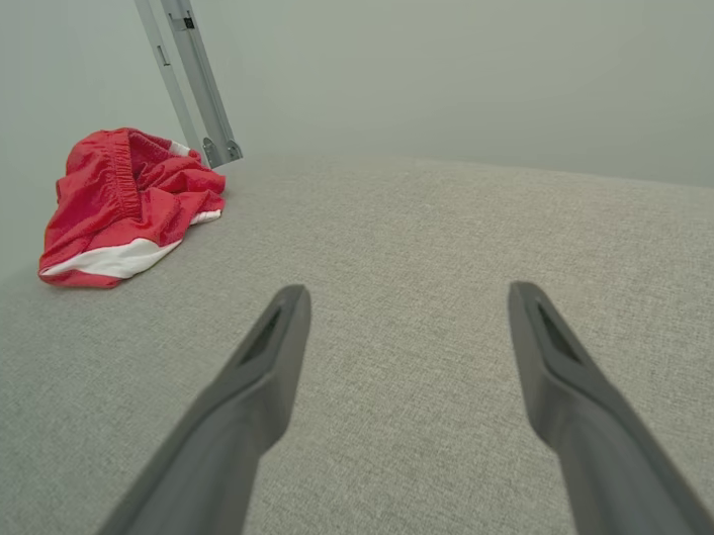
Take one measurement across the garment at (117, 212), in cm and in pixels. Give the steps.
Real size ≈ 11.9 cm
Edges: (56, 198), (188, 229)
Apparent size = √((188 − 56)² + (229 − 198)²) = 136 px
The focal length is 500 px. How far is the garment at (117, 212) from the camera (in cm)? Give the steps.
Depth = focal length × real size / apparent size = 500 × 11.9 / 136 = 43.8 cm
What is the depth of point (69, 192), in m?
0.43
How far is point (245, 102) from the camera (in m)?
1.05
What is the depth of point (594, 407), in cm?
7.6
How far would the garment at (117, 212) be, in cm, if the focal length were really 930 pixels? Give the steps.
Depth = focal length × real size / apparent size = 930 × 11.9 / 136 = 81.4 cm
